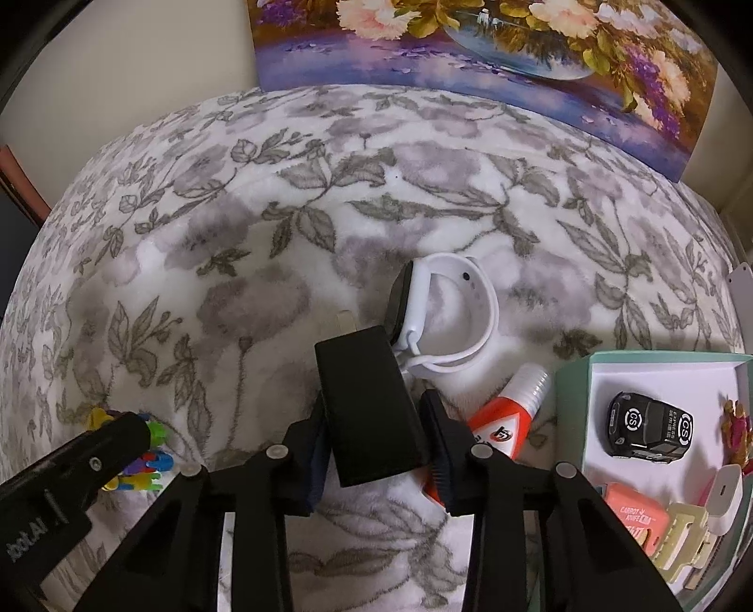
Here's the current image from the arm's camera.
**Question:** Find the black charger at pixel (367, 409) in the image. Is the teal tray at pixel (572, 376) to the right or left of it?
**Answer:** right

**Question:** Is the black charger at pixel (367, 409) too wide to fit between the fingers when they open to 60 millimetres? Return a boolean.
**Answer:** False

